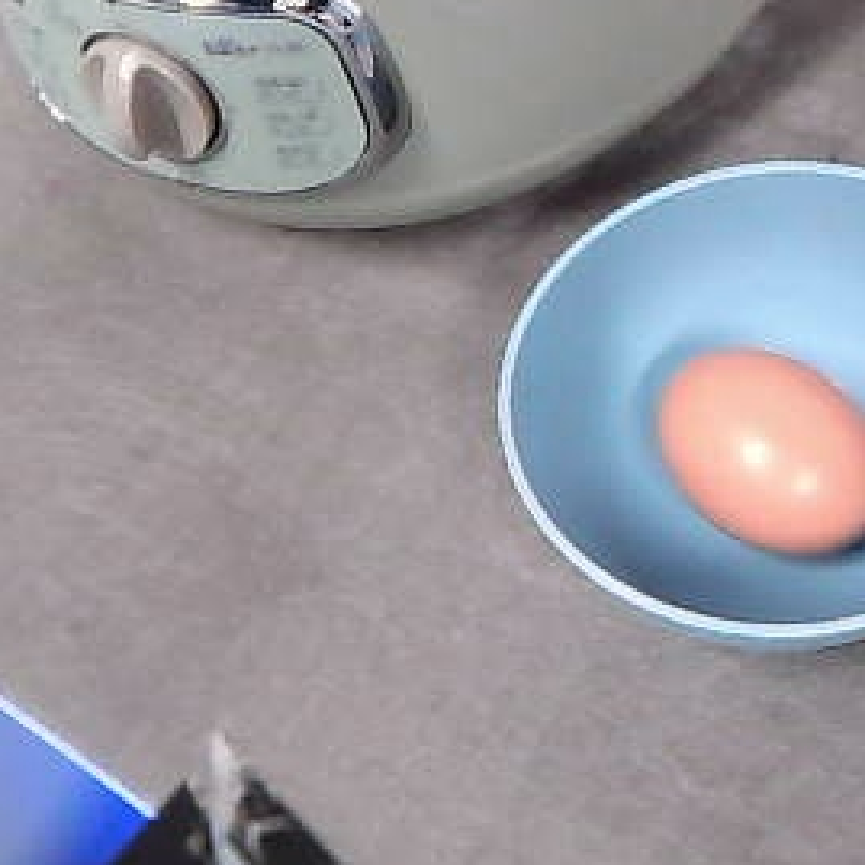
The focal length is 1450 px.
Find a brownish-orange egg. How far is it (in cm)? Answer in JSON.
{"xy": [773, 451], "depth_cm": 34.1}
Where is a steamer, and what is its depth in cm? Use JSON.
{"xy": [458, 59], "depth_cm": 35.2}
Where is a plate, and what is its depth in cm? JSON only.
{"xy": [586, 384], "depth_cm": 36.8}
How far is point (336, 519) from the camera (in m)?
0.406
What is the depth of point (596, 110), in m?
0.381
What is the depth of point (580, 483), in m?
0.359
